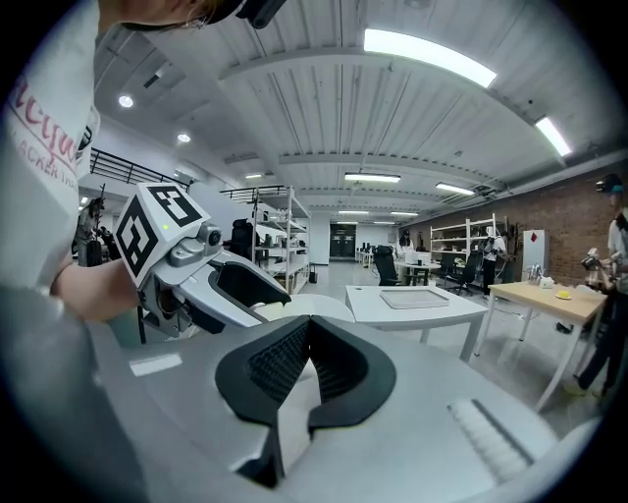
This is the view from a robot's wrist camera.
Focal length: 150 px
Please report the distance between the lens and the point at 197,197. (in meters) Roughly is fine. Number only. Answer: 5.6
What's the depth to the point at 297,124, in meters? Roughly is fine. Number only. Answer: 1.7
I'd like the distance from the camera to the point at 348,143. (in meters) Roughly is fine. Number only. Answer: 2.1
